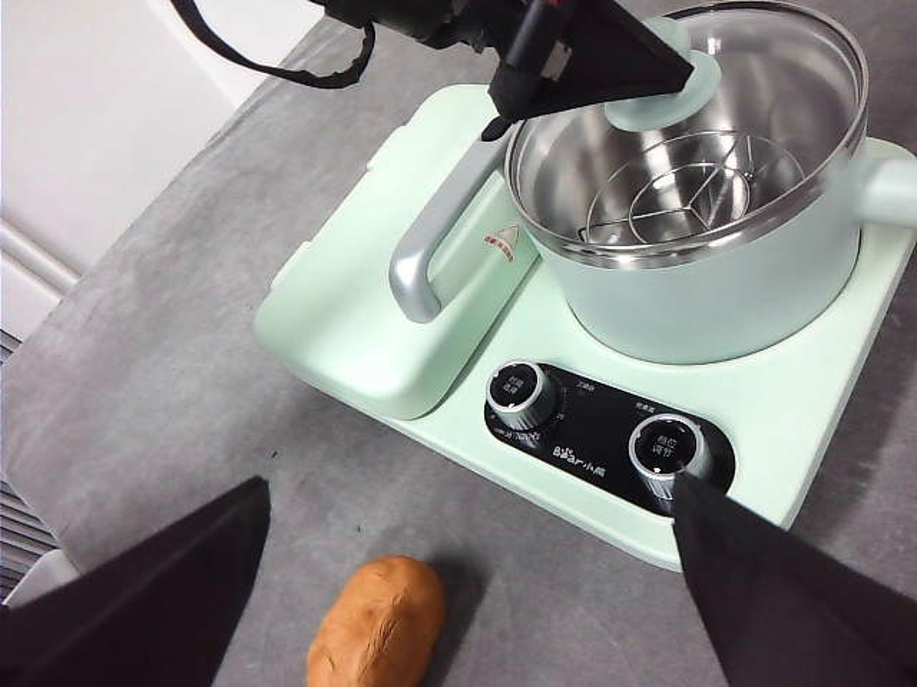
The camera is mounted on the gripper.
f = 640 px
- In the end effector's frame, what's the up/down move from the current aim to the potato? Use inches.
- 7.1 inches down
- Given the gripper's current pointing direction, how far ahead of the fingertips is the potato? Use inches.
- ~5.6 inches
- In the approach direction, what's the distance between the fingertips and the knob at pixel (520,390)? Use inches.
- ~7.8 inches
- What left-right shift would put the TCP in line with the knob at pixel (520,390)? Use inches.
- 1.0 inches to the right
